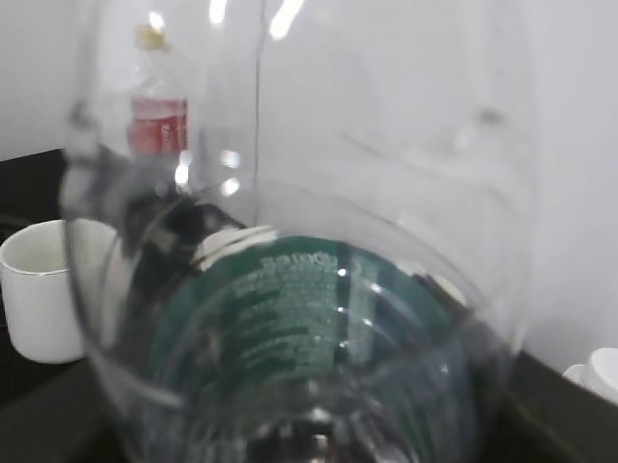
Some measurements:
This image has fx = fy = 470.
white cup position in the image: (39, 300)
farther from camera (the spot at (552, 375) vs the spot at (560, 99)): The spot at (560, 99).
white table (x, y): No white table in view.
